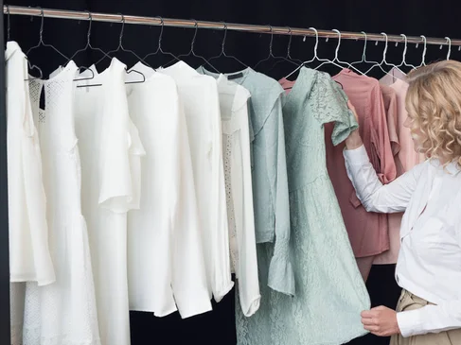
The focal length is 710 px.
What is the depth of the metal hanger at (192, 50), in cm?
337.0
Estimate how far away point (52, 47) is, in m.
2.239
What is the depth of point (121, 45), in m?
2.303
